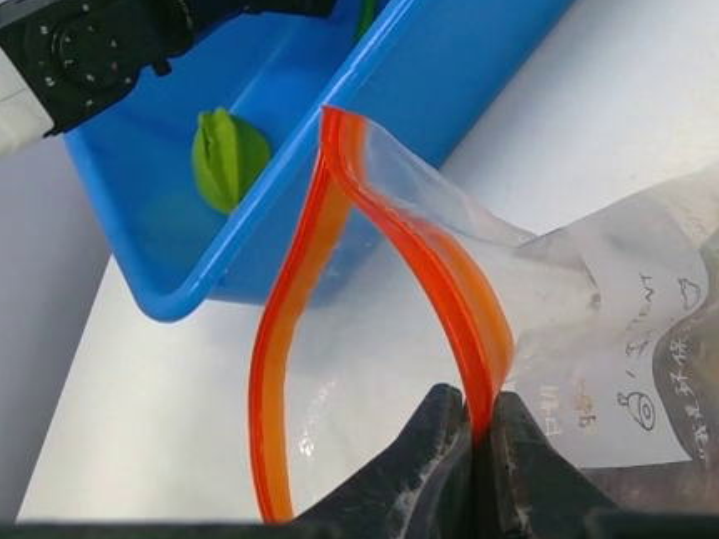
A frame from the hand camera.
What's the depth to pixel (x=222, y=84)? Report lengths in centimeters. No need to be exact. 68 cm.
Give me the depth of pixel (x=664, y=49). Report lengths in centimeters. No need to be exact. 42 cm.
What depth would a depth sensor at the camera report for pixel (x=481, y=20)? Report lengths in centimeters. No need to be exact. 44 cm.
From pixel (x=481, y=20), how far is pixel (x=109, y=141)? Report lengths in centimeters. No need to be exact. 33 cm.
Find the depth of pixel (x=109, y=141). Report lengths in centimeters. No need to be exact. 62 cm.
